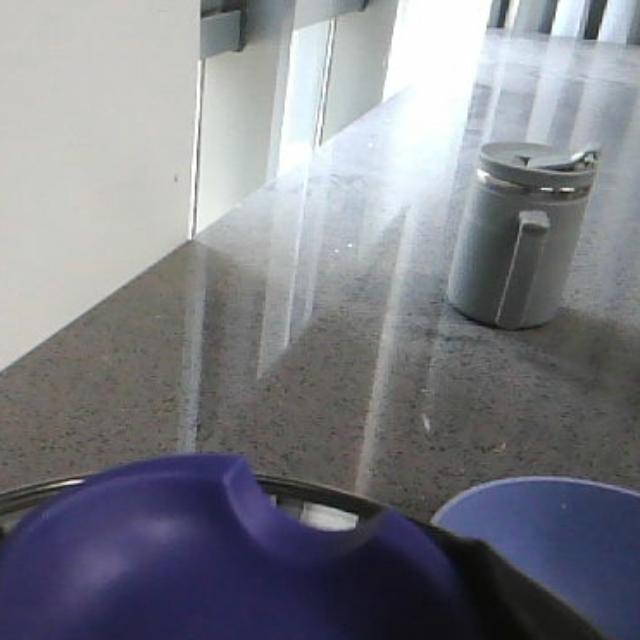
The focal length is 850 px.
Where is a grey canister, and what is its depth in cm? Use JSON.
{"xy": [530, 194], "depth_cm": 60.3}
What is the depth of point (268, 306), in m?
0.651
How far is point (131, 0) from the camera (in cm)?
56.7
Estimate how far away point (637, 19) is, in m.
2.061
